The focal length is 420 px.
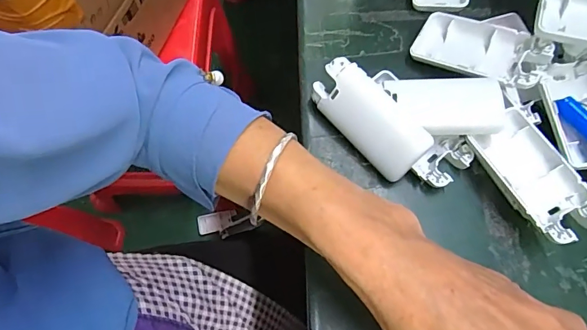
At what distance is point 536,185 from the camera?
0.290 m

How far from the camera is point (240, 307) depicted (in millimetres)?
461

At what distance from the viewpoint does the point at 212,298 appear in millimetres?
433

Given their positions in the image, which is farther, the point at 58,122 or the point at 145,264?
the point at 145,264

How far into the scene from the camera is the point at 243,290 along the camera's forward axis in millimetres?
472

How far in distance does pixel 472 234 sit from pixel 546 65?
137mm

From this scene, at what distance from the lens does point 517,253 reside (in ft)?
0.960

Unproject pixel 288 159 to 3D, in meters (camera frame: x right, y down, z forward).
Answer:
(-0.003, -0.003, 0.233)

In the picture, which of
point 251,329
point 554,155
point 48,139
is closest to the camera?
point 48,139

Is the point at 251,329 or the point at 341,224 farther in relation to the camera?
the point at 251,329

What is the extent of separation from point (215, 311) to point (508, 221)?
0.942 ft

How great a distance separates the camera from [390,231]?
211 mm

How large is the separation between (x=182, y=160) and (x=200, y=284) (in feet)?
0.725

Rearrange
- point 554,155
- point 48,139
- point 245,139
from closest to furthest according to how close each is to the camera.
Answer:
point 48,139
point 245,139
point 554,155

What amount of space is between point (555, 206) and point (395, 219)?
0.141m

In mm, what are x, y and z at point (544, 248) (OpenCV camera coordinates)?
(172, 57, 292)

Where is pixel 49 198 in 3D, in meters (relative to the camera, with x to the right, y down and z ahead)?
(-0.127, 0.017, 0.221)

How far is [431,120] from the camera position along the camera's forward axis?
292 mm

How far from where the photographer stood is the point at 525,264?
0.290 meters

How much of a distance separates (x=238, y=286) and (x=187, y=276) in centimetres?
6.6

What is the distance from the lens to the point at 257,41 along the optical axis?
1.283m

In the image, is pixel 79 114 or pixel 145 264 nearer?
pixel 79 114
